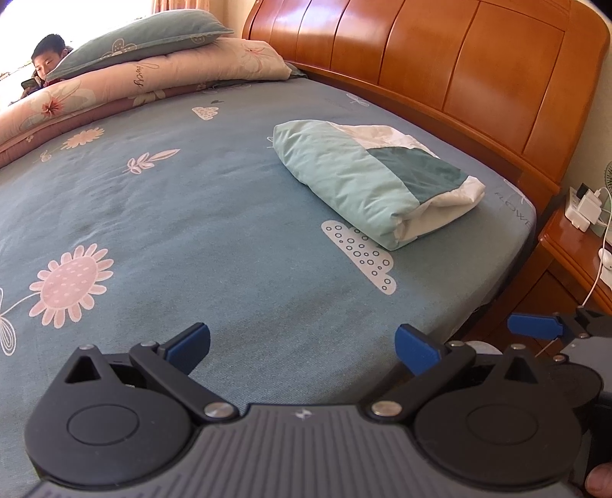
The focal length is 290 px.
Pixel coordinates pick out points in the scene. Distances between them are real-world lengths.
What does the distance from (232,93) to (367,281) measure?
0.838 metres

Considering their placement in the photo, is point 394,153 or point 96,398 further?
point 394,153

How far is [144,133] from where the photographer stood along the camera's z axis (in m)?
0.588

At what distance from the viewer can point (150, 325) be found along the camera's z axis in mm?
262

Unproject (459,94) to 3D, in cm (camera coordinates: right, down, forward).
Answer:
(41.4, -43.4, 57.8)

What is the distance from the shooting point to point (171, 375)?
0.241ft

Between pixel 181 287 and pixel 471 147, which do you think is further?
pixel 471 147

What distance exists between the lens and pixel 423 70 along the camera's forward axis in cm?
63.7

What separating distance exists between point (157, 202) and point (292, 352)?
313 millimetres

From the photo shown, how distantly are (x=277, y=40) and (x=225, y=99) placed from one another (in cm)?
69.3

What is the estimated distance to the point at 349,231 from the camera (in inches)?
15.08

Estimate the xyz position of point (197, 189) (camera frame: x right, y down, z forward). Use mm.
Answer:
(-168, -111, 426)

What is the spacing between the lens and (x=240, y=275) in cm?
31.8

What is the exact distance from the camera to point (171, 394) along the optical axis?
65 millimetres

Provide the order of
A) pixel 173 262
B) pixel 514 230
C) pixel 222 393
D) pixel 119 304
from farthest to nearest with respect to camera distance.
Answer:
1. pixel 514 230
2. pixel 173 262
3. pixel 119 304
4. pixel 222 393

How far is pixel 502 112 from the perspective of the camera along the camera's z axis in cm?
50.0

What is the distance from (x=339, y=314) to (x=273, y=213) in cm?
17.6

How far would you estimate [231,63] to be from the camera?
0.836 metres

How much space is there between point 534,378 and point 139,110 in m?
1.058

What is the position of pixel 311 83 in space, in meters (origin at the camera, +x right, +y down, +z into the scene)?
(0.035, -0.695, 0.978)

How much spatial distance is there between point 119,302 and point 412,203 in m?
0.364

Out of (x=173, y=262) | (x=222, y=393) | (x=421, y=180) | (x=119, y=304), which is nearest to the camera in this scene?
(x=222, y=393)
